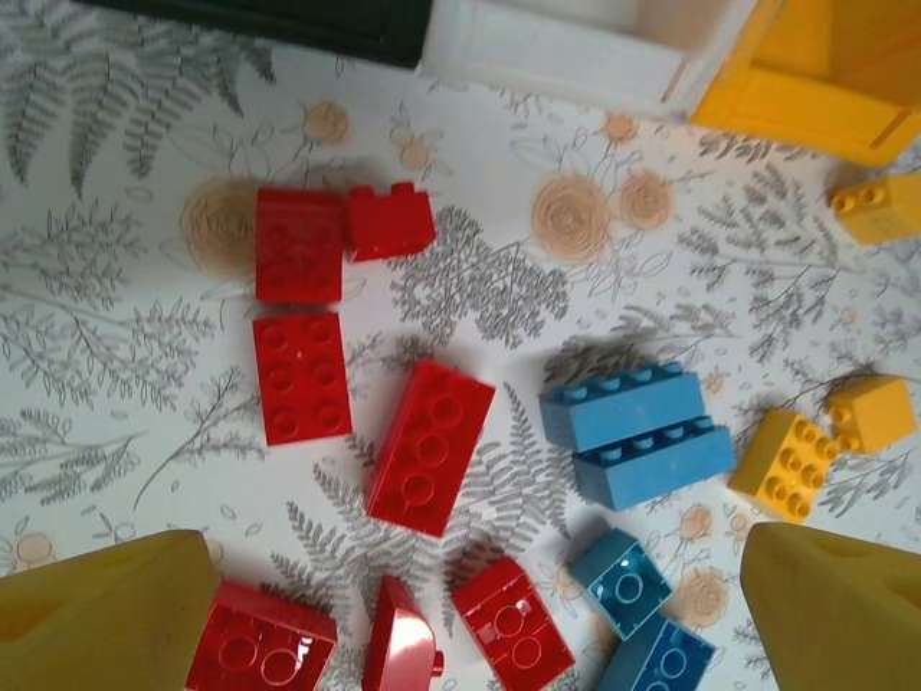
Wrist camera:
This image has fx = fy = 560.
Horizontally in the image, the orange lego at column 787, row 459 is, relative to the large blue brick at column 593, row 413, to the right.
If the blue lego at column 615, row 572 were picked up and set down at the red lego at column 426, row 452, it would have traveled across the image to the left.
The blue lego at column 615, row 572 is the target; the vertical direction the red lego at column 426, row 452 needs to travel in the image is down.
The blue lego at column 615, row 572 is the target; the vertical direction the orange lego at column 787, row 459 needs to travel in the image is down.
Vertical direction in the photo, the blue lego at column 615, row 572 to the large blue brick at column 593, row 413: up.
